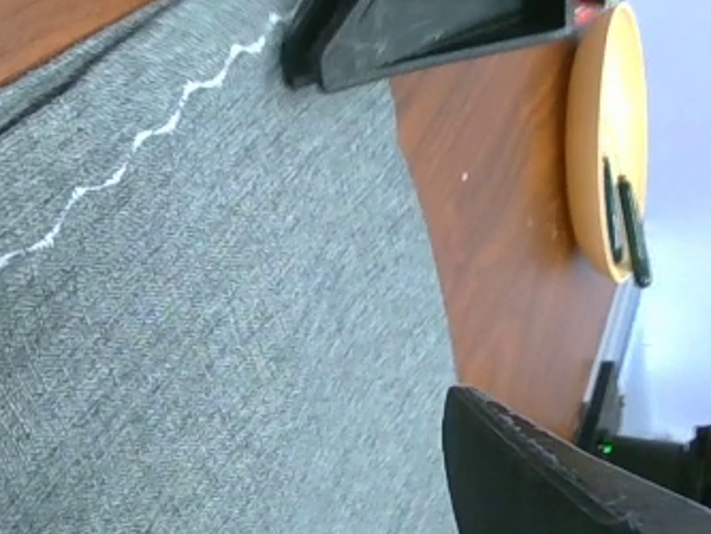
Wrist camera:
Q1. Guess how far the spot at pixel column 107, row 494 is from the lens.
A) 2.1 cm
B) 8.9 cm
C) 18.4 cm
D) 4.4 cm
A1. C

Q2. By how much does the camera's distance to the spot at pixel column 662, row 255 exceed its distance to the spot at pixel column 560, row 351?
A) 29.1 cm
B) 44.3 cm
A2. A

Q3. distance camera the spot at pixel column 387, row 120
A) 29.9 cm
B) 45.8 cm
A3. A

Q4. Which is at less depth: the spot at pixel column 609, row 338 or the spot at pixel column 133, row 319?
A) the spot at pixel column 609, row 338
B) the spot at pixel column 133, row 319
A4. B

